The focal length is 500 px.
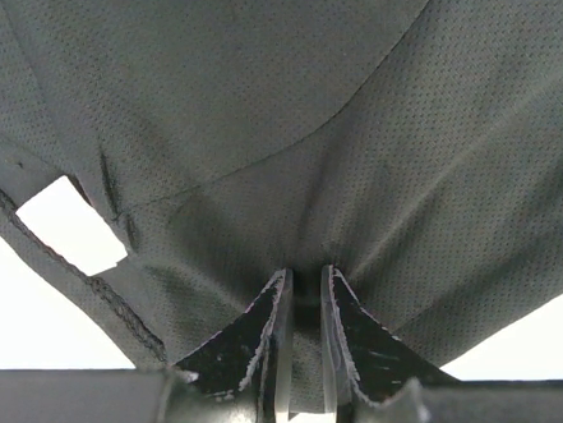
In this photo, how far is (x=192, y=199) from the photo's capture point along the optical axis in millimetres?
148

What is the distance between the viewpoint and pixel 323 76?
0.124 m

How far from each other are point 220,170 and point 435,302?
0.075m

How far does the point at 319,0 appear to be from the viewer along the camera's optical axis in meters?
0.116

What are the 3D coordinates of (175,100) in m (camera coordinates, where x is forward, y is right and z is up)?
(0.134, -0.028, 0.029)

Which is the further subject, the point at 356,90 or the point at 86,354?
the point at 86,354

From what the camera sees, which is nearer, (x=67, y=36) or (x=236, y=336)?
(x=236, y=336)

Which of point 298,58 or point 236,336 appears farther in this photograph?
point 298,58

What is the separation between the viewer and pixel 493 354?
15.7cm

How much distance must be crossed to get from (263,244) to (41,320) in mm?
92

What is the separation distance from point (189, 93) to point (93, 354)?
0.110 meters

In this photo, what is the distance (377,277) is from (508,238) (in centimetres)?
3.9

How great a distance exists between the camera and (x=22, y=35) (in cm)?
13.4

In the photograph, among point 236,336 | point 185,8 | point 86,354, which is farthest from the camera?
point 86,354

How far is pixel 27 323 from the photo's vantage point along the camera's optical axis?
186 mm

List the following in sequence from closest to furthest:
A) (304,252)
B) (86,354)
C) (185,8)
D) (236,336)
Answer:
(236,336), (185,8), (304,252), (86,354)

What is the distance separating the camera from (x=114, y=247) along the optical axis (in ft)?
0.530

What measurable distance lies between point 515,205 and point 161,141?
0.098m

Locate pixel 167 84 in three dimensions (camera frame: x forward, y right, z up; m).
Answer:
(0.133, -0.029, 0.033)

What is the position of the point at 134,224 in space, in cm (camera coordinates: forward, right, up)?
(15.4, -4.4, -0.4)

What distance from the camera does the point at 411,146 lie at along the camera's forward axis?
0.125 m

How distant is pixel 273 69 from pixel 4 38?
73mm

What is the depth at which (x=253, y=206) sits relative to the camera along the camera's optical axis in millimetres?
146
